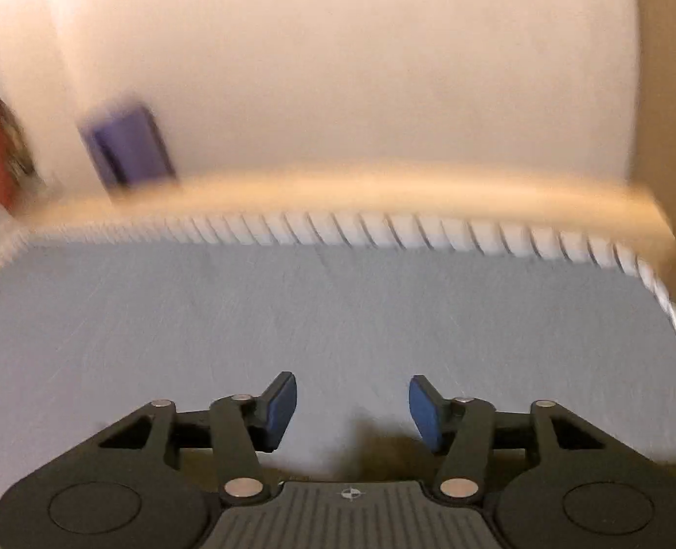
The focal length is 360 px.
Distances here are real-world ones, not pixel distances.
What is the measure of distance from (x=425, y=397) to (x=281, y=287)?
328 millimetres

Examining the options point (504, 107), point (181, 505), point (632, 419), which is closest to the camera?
point (181, 505)

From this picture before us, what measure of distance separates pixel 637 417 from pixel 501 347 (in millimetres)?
140

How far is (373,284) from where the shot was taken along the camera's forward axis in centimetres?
39.2

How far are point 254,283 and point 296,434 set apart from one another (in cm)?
21.3

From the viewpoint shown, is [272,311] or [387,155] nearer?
[272,311]

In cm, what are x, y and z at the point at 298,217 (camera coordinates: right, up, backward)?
(-5.2, 7.5, -47.7)

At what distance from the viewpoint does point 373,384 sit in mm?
295

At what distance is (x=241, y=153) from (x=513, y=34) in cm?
72.0

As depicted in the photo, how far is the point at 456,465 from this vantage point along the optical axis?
0.203 ft

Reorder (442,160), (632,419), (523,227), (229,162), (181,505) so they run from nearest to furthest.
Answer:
(181,505)
(632,419)
(523,227)
(442,160)
(229,162)

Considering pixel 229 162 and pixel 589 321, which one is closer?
pixel 589 321

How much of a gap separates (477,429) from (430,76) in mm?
755

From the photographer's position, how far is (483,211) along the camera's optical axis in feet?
1.245

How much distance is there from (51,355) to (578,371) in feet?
2.142

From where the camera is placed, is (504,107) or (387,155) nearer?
(504,107)

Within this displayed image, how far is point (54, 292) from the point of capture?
21.99 inches

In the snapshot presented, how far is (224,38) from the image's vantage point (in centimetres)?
72.3

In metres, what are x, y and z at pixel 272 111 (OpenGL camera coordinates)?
(-0.162, 0.398, -0.820)

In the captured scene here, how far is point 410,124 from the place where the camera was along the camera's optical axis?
0.748 m

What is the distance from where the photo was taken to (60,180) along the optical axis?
3.229 ft

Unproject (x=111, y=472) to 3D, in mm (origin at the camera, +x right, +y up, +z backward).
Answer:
(-45, -37, -53)

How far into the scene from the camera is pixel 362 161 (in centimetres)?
84.2
